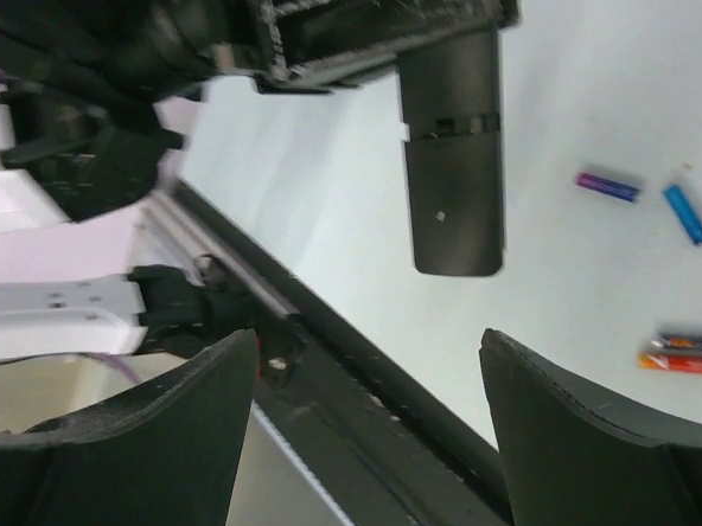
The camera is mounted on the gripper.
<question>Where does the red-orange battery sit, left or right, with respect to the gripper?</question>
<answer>right</answer>
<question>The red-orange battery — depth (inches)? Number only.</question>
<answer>11.4</answer>
